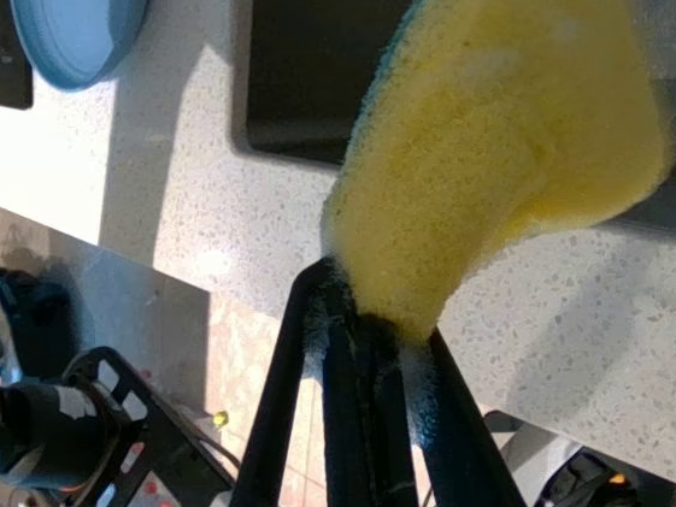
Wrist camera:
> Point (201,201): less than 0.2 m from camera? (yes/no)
No.
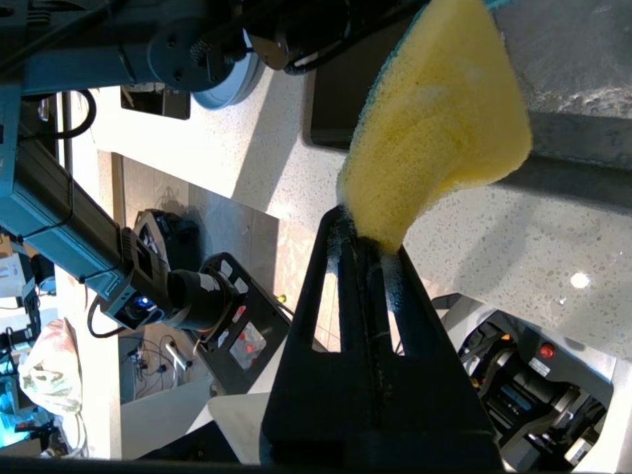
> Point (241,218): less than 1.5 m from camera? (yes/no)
No.
